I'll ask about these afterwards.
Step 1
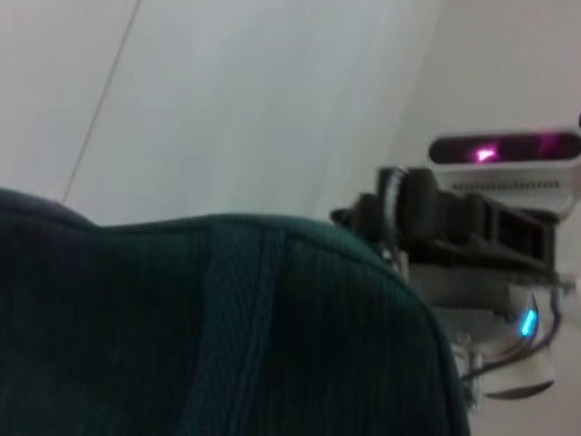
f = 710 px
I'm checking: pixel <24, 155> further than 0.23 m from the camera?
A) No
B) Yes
B) Yes
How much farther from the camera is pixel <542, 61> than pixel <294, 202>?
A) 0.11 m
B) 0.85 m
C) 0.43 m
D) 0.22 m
C) 0.43 m
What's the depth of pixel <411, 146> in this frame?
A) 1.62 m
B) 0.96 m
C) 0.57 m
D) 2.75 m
A) 1.62 m
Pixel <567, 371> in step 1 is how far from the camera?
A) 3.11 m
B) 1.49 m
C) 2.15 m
B) 1.49 m
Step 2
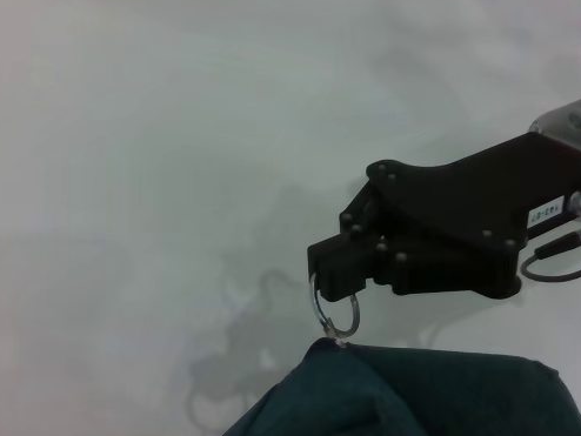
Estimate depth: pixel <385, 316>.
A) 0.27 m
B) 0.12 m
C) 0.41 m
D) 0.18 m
C) 0.41 m
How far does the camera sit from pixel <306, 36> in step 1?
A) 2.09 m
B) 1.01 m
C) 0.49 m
B) 1.01 m
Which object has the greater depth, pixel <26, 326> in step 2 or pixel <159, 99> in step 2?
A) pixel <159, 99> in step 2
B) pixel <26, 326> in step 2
A) pixel <159, 99> in step 2
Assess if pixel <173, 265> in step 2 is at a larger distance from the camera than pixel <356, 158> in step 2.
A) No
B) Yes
A) No
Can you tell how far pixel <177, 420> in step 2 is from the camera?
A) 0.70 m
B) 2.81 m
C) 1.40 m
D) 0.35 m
D) 0.35 m
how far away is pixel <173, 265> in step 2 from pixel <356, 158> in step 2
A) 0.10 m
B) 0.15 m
B) 0.15 m
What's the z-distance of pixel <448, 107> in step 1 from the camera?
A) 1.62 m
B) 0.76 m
A) 1.62 m
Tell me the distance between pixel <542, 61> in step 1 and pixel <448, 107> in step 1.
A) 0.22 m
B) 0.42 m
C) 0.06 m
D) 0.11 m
A) 0.22 m
